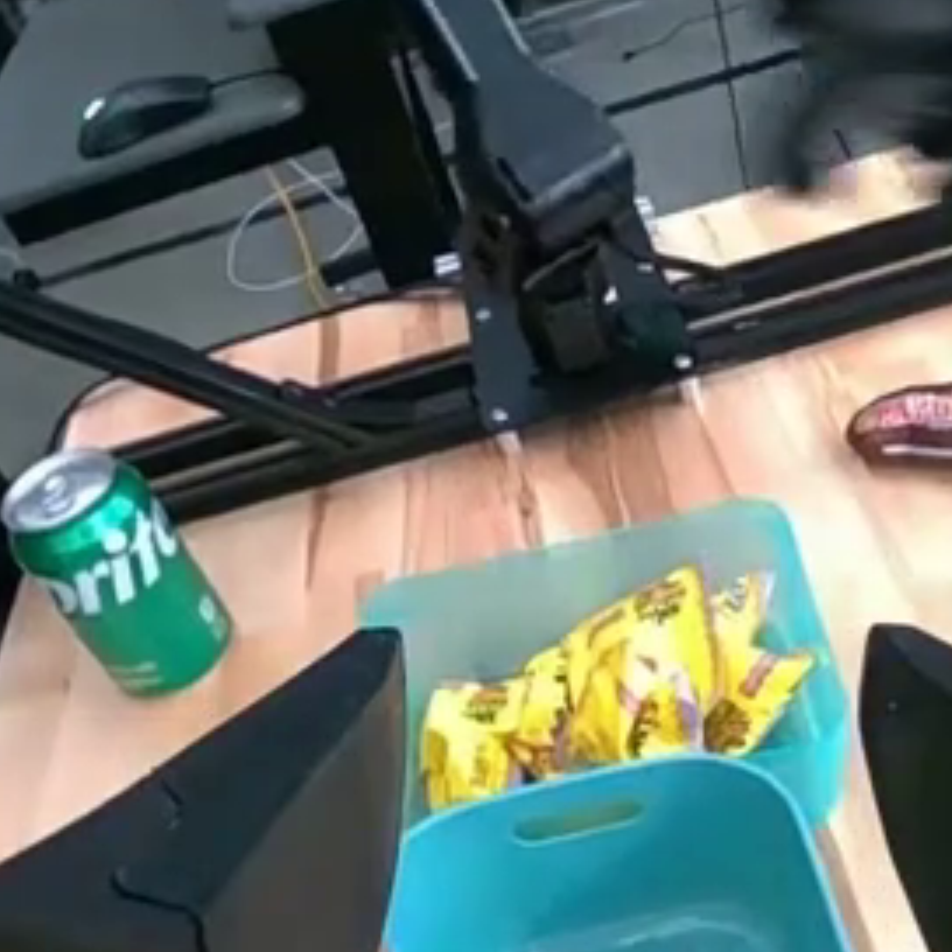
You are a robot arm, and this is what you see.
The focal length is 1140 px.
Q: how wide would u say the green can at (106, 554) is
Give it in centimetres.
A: 6.0 centimetres
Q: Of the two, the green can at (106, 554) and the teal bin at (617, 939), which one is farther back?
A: the green can
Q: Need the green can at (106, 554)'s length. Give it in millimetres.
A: 129 millimetres
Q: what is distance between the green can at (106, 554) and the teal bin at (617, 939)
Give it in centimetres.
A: 27.7 centimetres
